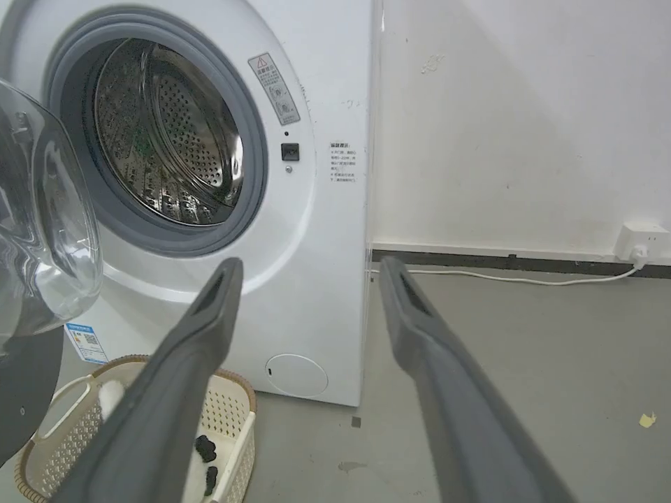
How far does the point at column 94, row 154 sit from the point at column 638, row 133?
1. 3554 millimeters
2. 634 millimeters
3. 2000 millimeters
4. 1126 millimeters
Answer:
4
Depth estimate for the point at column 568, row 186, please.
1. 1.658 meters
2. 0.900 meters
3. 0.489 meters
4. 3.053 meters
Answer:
2
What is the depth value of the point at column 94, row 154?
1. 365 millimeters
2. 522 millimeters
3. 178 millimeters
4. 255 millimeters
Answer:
2
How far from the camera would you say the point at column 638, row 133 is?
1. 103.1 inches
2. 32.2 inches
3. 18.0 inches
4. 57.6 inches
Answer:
2
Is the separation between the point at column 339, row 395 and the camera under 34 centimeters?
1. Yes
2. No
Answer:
2
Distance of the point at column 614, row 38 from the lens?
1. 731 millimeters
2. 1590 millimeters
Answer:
1
